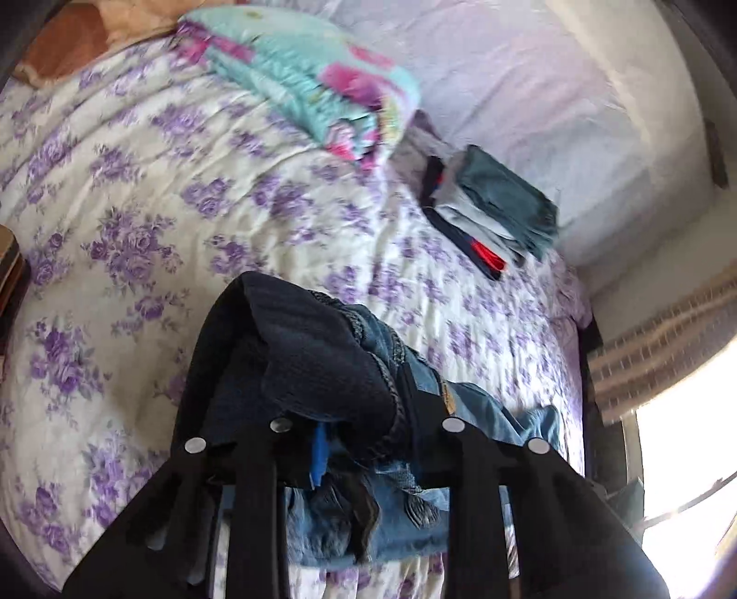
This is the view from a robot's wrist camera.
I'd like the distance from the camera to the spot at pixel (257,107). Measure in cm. 29.4
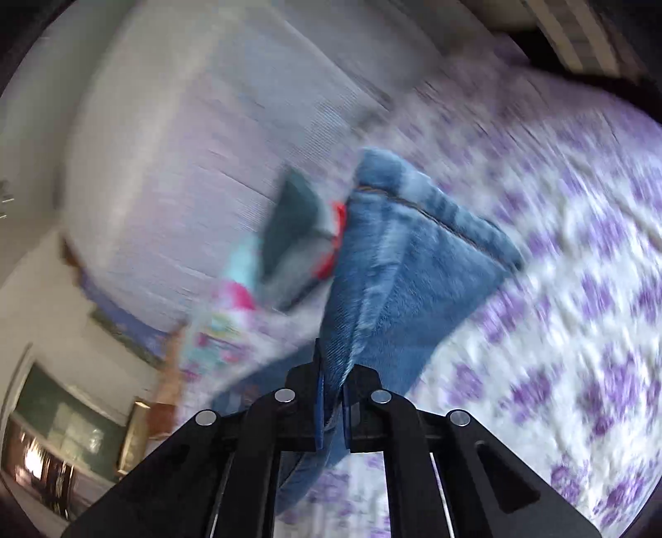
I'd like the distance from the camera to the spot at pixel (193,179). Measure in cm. 71.6
